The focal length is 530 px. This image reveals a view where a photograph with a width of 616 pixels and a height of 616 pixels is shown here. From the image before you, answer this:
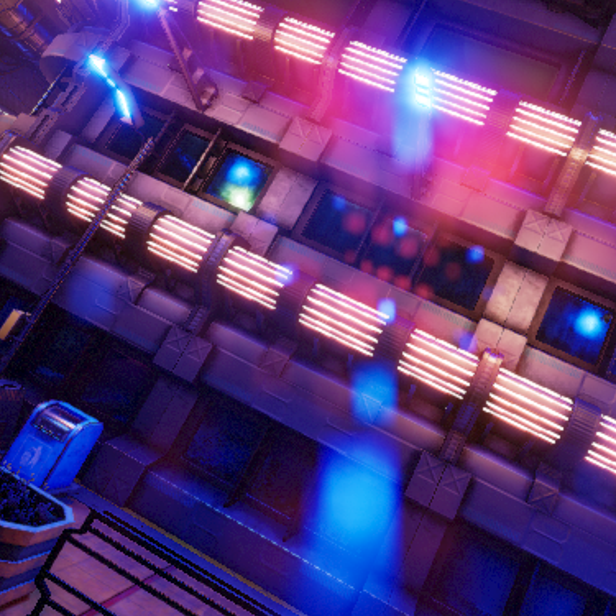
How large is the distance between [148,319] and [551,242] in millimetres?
7571

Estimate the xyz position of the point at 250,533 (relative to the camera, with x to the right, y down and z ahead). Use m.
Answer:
(-0.84, 3.64, 9.25)

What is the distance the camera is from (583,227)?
8.89 m

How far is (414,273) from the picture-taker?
967cm

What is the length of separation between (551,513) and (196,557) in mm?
5630

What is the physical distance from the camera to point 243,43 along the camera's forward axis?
35.6 feet

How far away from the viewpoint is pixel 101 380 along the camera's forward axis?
36.9 feet

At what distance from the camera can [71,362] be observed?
11459 millimetres

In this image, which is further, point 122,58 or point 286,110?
point 122,58

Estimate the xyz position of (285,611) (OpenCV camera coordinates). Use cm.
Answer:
(-25, 454, 853)

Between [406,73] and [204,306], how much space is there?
18.7ft

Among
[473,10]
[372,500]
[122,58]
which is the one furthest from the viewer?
[122,58]

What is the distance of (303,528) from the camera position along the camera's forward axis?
31.4ft

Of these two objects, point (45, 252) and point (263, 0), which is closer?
point (45, 252)

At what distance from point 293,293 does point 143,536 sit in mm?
4259

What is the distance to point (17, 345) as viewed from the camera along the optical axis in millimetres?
9727

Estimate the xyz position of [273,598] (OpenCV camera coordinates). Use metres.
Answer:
(-0.43, 4.49, 8.84)

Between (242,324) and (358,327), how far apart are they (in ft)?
8.34

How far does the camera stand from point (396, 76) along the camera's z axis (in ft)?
31.2

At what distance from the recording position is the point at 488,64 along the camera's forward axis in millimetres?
10761

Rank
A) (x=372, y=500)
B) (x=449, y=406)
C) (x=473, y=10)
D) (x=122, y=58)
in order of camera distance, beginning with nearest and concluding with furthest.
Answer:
(x=449, y=406) → (x=372, y=500) → (x=473, y=10) → (x=122, y=58)

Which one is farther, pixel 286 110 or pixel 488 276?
pixel 286 110

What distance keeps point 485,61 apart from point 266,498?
32.8 feet
